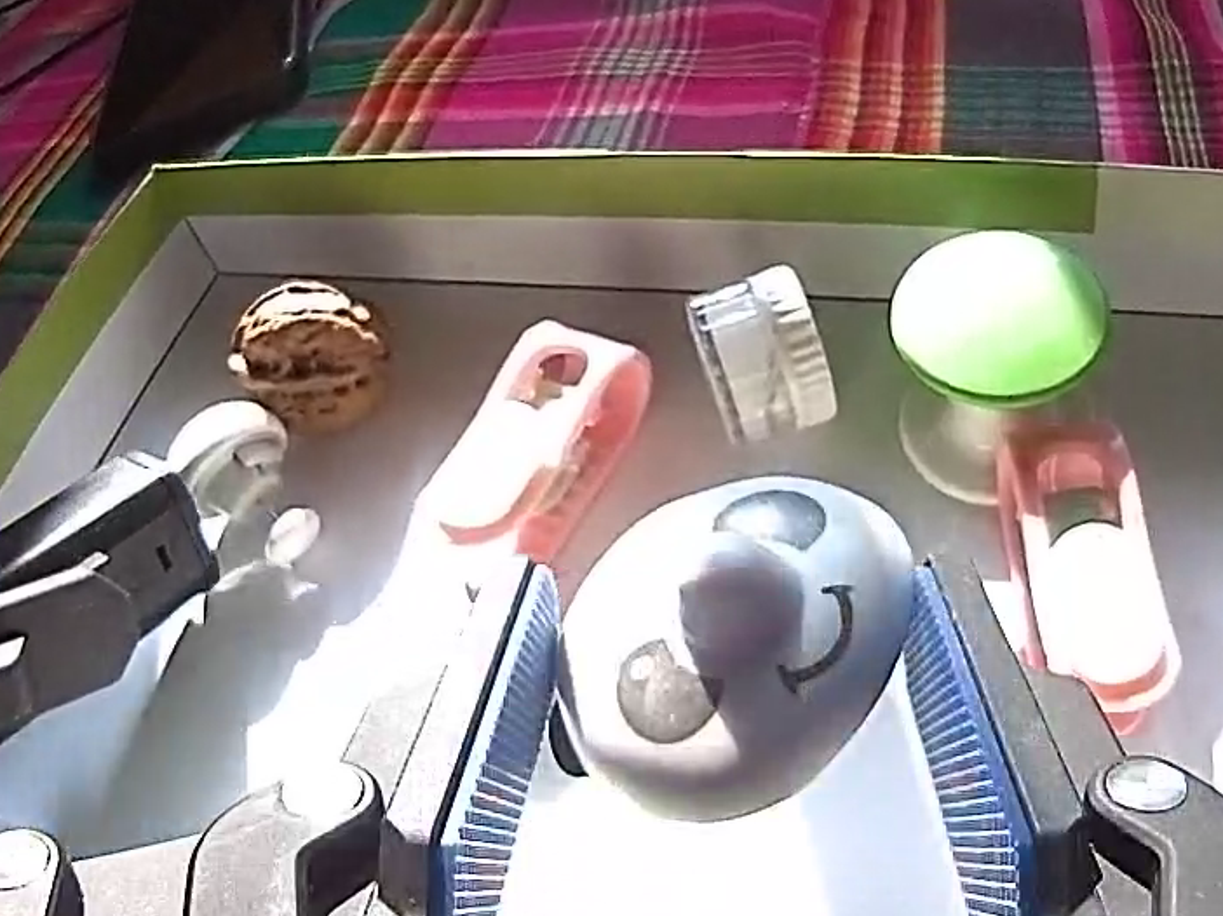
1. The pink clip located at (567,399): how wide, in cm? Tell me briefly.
Edge to edge, the pink clip located at (567,399) spans 2.4 cm.
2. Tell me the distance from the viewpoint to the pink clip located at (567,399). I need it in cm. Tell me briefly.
The camera is separated from the pink clip located at (567,399) by 17.5 cm.
